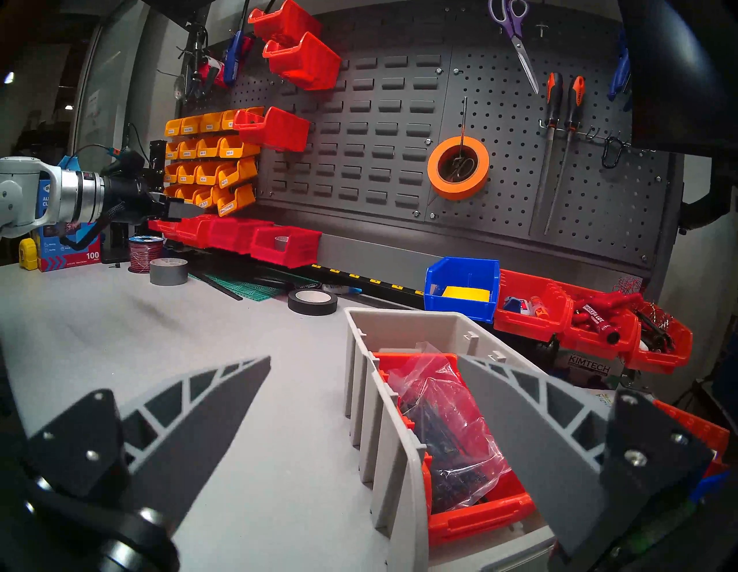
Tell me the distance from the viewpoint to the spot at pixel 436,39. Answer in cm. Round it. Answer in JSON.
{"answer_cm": 52}
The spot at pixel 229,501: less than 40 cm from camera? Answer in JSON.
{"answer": true}
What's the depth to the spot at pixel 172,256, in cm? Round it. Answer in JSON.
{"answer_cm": 80}
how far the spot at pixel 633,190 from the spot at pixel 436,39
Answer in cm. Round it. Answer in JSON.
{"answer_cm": 50}
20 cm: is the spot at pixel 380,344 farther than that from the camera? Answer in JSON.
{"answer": true}
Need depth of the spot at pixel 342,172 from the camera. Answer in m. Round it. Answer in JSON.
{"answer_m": 0.67}
